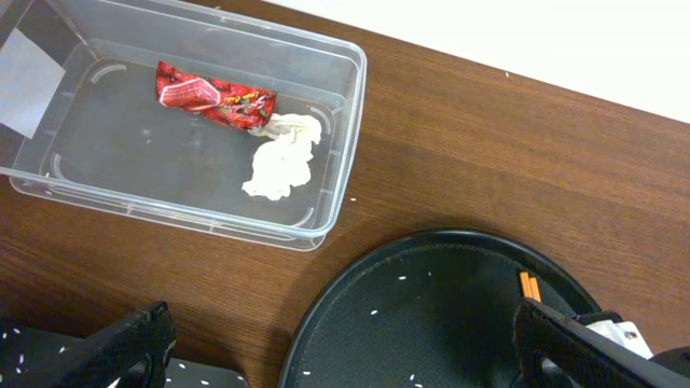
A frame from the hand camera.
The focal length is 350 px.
Q1. Can you tell how far the red wrapper is from the camera? Answer in cm.
A1. About 38.0 cm from the camera.

Q2. How much distance lies between the round black tray seen at (405, 327) and the red wrapper seen at (238, 106), point to point? Answer in cm.
A2. That's roughly 29.3 cm.

Q3. Let's figure out how wide the red wrapper is. Answer in cm.
A3. About 4.4 cm.

